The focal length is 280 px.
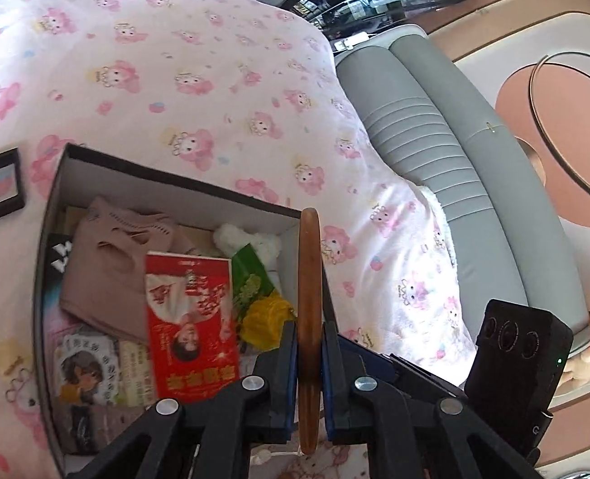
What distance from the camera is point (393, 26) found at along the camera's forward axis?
108.7cm

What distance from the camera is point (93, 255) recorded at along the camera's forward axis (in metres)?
0.18

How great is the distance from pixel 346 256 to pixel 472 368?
363 millimetres

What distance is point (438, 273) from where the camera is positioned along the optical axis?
1.924 feet

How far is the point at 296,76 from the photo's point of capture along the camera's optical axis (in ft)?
2.37

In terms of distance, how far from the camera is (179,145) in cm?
37.7

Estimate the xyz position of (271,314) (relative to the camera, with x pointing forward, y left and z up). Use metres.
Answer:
(0.273, 0.025, -0.075)

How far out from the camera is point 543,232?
621 millimetres

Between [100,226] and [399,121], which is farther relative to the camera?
[399,121]

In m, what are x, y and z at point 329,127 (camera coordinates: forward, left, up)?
(0.693, -0.088, 0.297)

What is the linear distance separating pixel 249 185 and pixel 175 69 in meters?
0.30

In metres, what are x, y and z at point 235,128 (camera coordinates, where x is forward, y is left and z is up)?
(0.485, 0.113, 0.209)

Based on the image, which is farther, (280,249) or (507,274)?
(507,274)

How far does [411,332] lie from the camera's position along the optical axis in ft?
1.61

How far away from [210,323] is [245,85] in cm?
54.8

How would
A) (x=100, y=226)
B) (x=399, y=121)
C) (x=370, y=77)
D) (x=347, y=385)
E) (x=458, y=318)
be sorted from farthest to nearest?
(x=370, y=77) → (x=399, y=121) → (x=458, y=318) → (x=100, y=226) → (x=347, y=385)

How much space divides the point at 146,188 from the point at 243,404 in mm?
227

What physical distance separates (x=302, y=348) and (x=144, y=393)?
18.0 centimetres

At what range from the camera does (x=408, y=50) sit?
1.05m

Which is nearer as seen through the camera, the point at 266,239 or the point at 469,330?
the point at 266,239

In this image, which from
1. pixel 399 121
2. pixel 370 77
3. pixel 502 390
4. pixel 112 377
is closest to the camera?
pixel 502 390

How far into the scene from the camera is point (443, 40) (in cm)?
105.9

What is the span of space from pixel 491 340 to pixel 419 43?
4.801 feet
